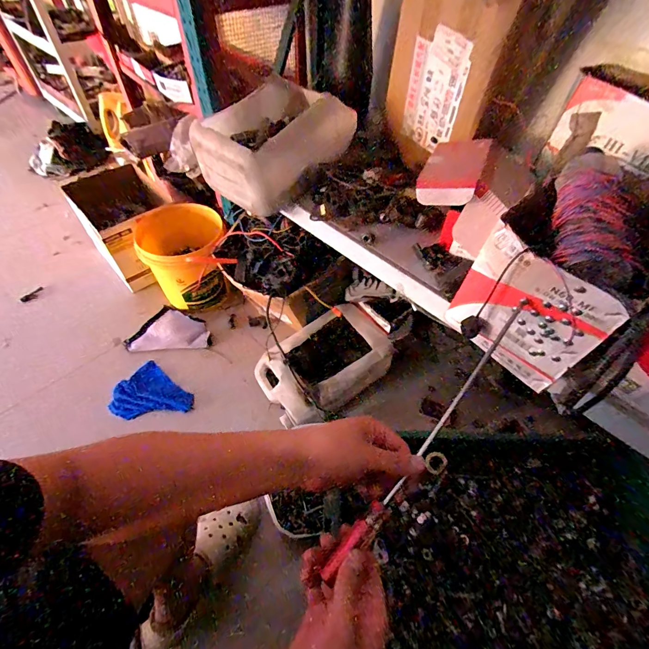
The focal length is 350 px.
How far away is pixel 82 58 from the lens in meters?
1.624

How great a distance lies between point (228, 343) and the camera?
1.071 m

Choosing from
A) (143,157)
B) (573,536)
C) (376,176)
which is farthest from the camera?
(143,157)

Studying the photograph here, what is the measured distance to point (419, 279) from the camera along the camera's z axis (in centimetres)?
65.9

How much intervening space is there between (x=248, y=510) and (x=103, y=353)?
0.639 m

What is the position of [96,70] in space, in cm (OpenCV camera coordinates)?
(-111.7, -124.7, 169.5)

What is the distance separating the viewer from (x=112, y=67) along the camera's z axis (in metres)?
1.654

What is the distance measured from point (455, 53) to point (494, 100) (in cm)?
10.6

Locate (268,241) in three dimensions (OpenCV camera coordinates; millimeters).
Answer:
(-152, -224, 937)

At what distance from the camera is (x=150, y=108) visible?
1077mm

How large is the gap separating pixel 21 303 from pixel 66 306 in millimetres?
135

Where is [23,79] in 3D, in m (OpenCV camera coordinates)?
(-1.639, -1.334, 1.883)

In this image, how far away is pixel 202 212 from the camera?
103.4 cm

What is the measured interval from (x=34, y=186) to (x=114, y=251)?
936mm

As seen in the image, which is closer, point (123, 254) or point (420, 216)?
point (420, 216)

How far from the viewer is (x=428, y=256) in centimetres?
64.5

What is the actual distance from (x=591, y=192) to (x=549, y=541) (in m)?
0.571

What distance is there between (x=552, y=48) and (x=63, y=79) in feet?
6.932

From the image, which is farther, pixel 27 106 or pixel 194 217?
pixel 27 106

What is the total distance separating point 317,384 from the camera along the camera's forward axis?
2.987 feet

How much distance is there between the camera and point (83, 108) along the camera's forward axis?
1720 millimetres

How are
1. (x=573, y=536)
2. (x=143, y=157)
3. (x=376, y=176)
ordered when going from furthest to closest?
(x=143, y=157), (x=376, y=176), (x=573, y=536)

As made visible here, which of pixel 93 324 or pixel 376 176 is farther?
pixel 93 324
